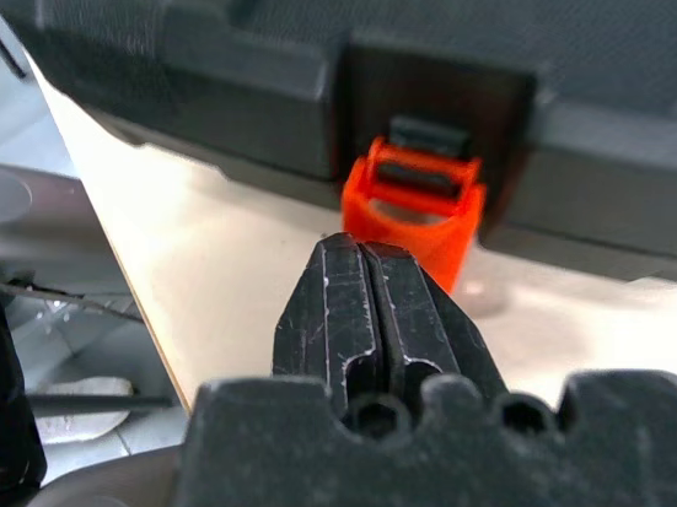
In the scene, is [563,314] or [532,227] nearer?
[532,227]

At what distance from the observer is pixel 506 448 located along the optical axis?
4.8cm

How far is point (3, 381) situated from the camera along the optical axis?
0.946ft

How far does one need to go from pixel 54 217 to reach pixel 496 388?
14.02 inches

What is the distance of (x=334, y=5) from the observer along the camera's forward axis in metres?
0.08

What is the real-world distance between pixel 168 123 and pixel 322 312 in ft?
0.23

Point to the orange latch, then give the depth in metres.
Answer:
(412,206), 0.096 metres

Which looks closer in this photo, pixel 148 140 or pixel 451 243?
pixel 451 243

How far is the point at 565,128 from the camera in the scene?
75 millimetres

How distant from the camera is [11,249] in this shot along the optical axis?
31.6 centimetres

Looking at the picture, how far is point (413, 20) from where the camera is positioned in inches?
3.19

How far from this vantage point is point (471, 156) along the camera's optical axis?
0.313 ft

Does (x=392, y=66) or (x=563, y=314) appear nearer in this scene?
(x=392, y=66)

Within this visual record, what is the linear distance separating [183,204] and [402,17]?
9.8 cm

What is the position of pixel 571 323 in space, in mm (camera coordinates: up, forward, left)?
(-18, 130, -61)

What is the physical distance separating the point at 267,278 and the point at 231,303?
13 mm

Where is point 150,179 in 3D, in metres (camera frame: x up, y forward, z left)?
(0.025, 0.160, 0.062)

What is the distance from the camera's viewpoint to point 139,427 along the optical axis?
89.3cm
